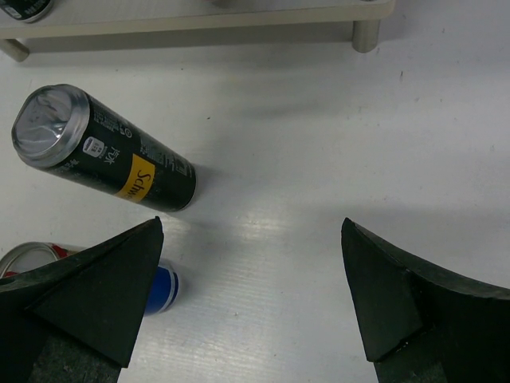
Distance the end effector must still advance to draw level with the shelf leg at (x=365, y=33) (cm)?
21.5 centimeters
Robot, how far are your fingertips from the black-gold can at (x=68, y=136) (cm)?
11.8 centimeters
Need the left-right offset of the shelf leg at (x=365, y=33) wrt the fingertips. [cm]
right: 9.9 centimeters
